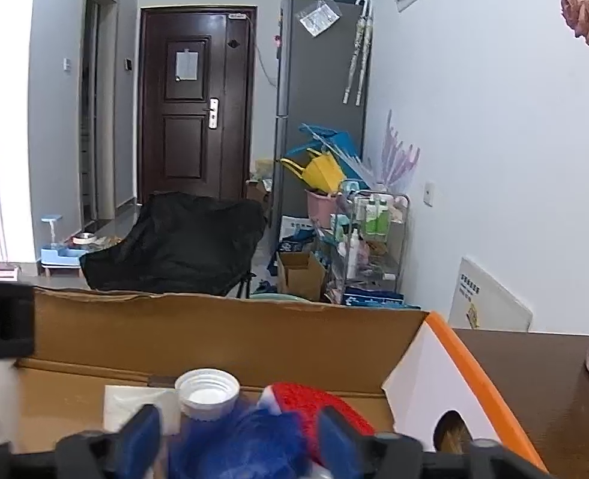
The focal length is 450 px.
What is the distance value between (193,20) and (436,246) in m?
3.659

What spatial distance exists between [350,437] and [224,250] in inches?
56.55

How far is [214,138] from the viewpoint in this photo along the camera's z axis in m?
4.387

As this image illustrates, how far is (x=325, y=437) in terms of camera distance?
0.357 feet

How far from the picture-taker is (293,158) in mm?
2667

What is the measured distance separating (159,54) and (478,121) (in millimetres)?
3726

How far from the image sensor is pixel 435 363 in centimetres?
25.5

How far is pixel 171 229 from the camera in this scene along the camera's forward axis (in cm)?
156.8

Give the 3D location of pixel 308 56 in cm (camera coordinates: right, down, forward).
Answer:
(11.1, -116.7, 267.6)

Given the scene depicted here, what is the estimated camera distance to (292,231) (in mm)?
2764

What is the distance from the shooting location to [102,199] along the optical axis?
355.6cm

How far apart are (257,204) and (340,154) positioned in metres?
0.768

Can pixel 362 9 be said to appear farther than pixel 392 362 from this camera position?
Yes

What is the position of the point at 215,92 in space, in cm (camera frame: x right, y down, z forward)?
(-74.6, -148.5, 427.3)

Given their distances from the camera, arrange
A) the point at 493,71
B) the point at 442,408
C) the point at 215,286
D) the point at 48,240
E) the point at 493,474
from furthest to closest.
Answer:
the point at 48,240
the point at 215,286
the point at 493,71
the point at 442,408
the point at 493,474

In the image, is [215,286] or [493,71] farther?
[215,286]

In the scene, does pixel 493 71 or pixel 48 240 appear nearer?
pixel 493 71

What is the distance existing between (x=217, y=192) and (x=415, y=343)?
436.8 centimetres

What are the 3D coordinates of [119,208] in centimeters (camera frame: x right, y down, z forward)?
(-162.7, -32.7, 398.7)

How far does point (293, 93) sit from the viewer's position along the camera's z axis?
8.999 ft

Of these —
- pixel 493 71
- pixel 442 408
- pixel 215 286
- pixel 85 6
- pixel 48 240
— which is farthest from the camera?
pixel 85 6

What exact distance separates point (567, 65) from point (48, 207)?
2798 mm

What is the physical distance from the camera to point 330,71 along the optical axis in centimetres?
270.8
